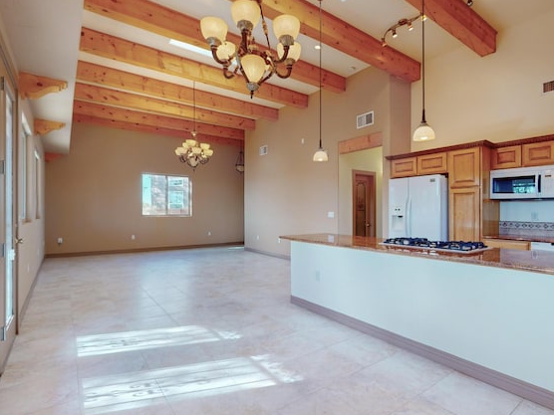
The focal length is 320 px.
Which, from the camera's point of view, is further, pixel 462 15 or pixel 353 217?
pixel 353 217

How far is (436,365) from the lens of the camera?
8.32ft

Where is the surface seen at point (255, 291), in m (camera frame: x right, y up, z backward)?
(-0.33, -1.28, -4.85)

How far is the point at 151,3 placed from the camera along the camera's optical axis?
12.4ft

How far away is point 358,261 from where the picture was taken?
332cm

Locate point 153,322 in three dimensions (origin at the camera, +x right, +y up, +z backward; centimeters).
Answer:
(-136, -128, -350)

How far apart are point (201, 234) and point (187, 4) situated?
7456 millimetres

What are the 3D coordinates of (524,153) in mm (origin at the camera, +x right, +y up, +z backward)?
(3186, 691, -4099)

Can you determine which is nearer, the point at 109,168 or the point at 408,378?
the point at 408,378

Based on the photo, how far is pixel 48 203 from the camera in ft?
26.6

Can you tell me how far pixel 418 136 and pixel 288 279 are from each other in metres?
3.32

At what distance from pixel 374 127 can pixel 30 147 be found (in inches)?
218

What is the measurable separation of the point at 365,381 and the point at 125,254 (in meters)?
8.11

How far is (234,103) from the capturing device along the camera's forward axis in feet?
23.8

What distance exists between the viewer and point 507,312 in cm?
221

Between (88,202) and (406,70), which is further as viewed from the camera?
(88,202)

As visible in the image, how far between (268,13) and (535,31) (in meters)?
3.61

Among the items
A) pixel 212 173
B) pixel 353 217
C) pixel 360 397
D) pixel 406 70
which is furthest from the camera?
pixel 212 173

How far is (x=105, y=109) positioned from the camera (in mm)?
7597

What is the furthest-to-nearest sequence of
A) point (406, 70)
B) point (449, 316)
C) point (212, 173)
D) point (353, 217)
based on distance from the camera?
point (212, 173)
point (353, 217)
point (406, 70)
point (449, 316)

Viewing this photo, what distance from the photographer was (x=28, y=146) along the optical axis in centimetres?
467

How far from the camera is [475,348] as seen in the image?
93.2 inches

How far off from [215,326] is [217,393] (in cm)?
126
